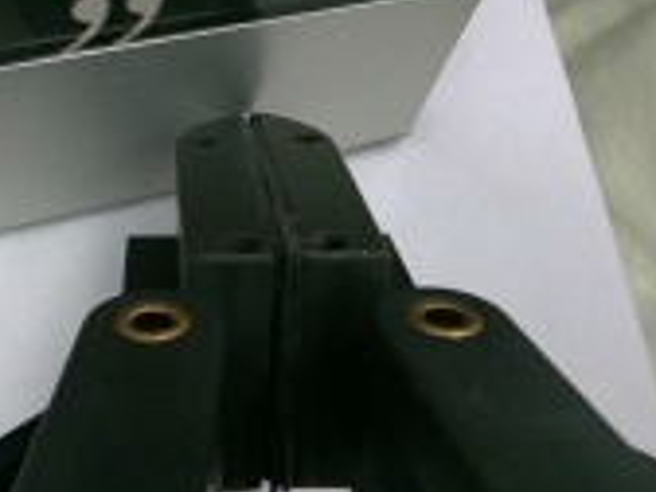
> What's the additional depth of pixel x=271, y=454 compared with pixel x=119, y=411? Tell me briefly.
About 25 millimeters further away.
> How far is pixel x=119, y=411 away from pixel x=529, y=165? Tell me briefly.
Roughly 131 millimeters in a straight line.
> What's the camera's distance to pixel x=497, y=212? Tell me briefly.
173 millimeters.
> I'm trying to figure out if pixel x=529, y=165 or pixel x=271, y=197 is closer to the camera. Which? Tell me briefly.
Pixel x=271, y=197, by the look of it.
